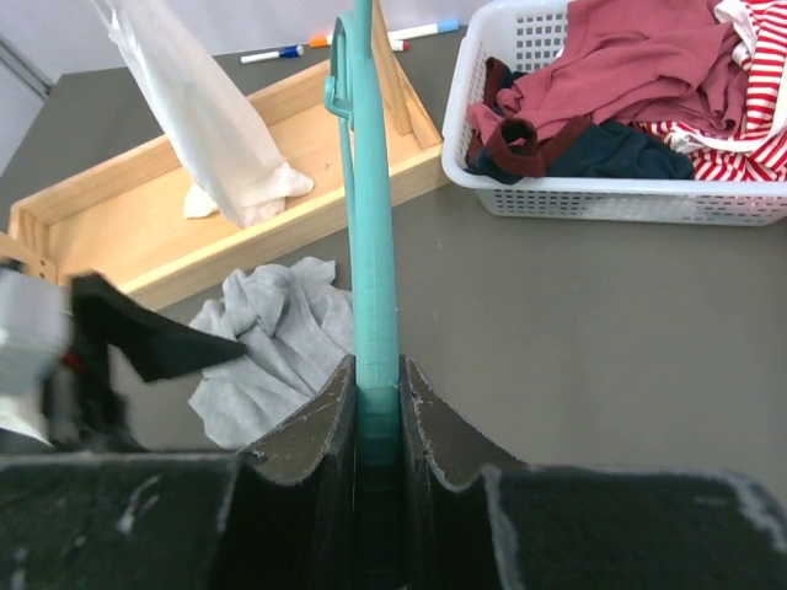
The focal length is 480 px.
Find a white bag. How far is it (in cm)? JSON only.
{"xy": [219, 138], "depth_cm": 51.4}
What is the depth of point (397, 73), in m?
0.543
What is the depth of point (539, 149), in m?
0.453
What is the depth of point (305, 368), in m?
0.451
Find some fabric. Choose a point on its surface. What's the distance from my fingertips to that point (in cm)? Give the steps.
Where the fingertips would meet: pixel (381, 364), depth ≈ 14.9 cm
Fabric: pixel (290, 318), depth ≈ 48.3 cm
Forward = object depth − fingertip depth = 48.3 − 14.9 = 33.4 cm
Right of the fingertips ≈ -9.9 cm
Down from the fingertips ≈ 0.0 cm
Total distance = √(forward² + right² + down²) = √(33.4² + (-9.9)² + 0.0²) = 34.8 cm
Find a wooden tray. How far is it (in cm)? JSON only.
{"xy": [111, 220], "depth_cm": 67.2}
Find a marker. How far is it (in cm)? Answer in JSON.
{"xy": [296, 49], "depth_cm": 73.9}
